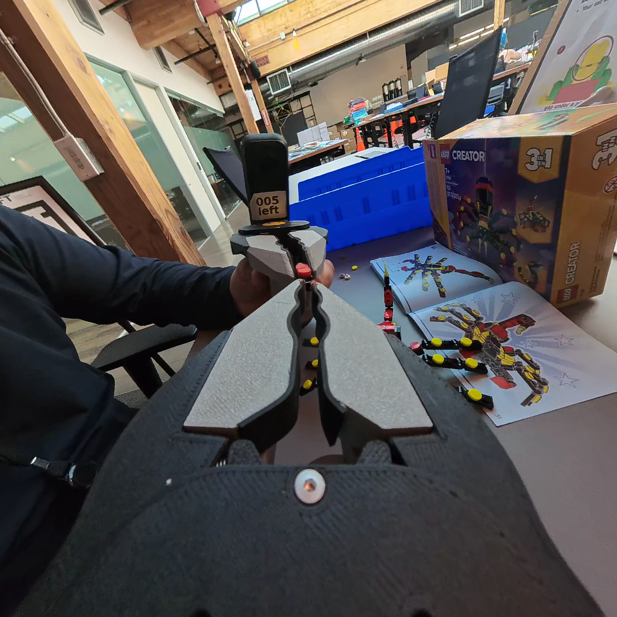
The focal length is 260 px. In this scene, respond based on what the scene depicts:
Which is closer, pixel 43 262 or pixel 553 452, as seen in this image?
pixel 553 452

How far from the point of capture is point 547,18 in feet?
13.991

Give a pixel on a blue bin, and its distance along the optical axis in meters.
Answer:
(360, 197), 0.414 meters

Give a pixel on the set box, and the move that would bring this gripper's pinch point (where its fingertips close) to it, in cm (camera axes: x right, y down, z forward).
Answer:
[521, 207], offset (17.3, -6.8, 5.7)

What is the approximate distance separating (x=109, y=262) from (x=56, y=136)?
2.776 feet

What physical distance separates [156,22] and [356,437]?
6.137 metres

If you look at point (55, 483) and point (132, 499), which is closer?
point (132, 499)

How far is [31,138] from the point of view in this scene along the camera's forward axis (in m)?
2.102

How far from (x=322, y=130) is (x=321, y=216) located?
3.748 meters

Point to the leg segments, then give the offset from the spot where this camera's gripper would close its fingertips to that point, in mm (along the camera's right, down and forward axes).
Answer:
(451, 362), offset (111, 56, 47)

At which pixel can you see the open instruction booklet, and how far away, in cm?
(534, 350), 20.1 cm

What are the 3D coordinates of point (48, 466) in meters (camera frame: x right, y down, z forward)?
(-0.264, 0.160, 0.263)

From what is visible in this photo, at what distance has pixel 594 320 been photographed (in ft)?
0.679

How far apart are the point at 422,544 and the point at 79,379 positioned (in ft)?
1.393

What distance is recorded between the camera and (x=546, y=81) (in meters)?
0.271

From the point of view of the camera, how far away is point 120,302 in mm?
376

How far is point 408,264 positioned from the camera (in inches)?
13.68

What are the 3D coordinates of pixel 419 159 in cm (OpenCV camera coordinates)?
(23.3, -31.5, 54.6)

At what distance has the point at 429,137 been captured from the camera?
3704 mm

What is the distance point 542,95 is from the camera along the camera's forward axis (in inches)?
10.80

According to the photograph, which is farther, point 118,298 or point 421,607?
point 118,298
